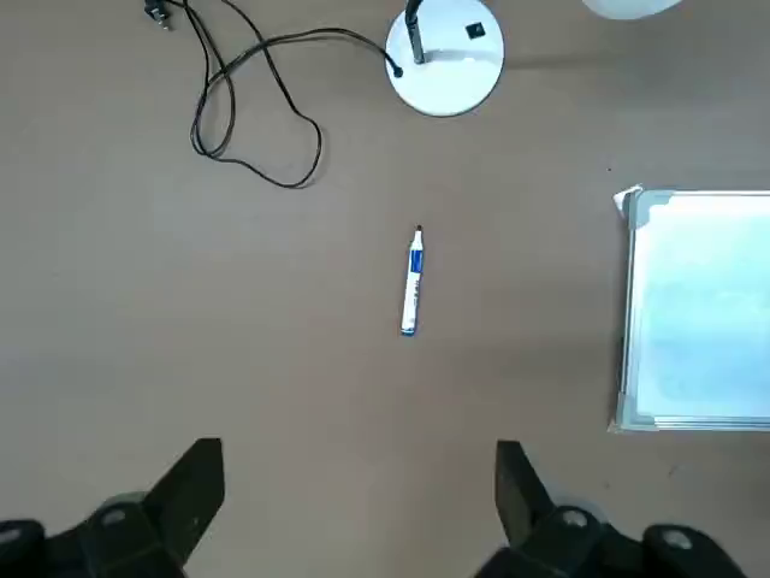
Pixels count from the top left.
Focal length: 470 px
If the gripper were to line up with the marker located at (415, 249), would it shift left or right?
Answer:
Going by the photo, right.
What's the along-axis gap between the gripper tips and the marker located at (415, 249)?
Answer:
Looks like 43.0 centimetres.
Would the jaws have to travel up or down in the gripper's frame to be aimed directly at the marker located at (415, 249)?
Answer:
It's up.
